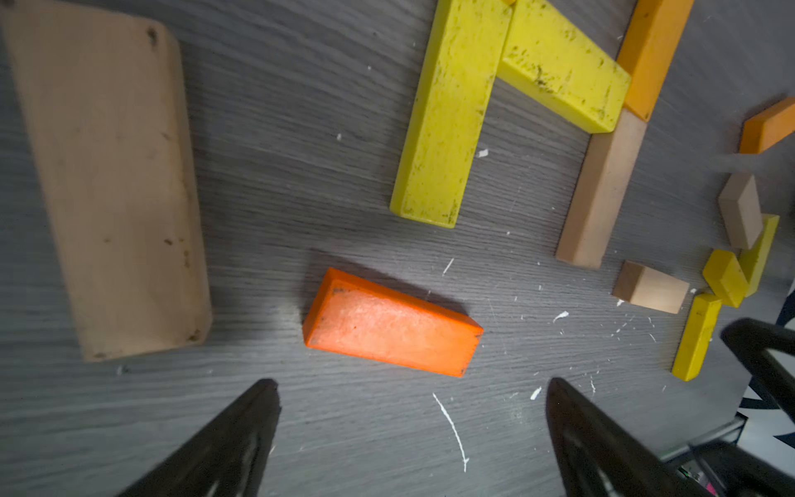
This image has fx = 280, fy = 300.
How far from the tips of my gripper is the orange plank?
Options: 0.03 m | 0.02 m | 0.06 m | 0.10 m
0.03 m
